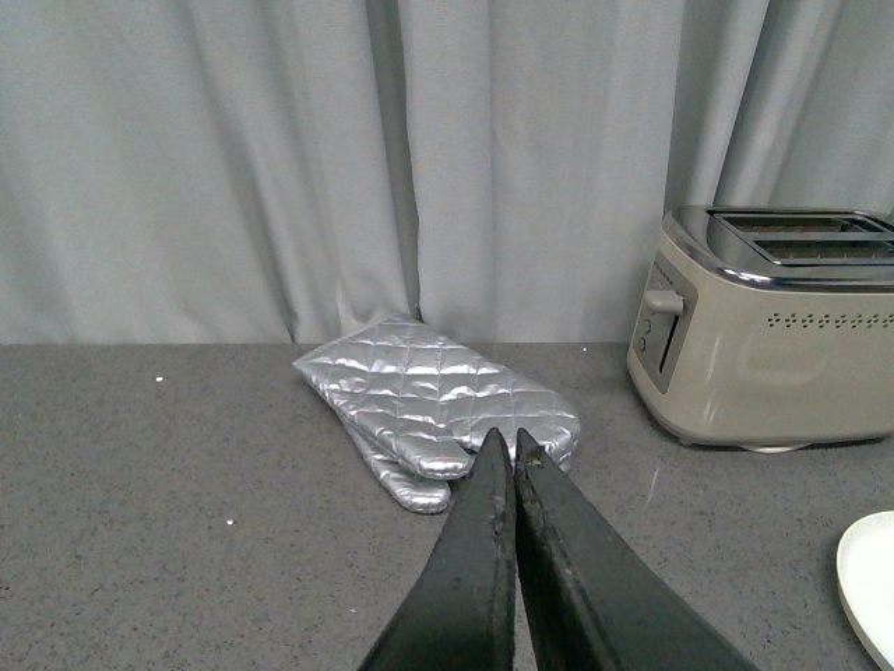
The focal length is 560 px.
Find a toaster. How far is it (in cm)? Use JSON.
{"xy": [761, 348], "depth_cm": 45.2}
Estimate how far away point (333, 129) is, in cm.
51.6
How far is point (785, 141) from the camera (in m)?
0.580
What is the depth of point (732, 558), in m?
0.424
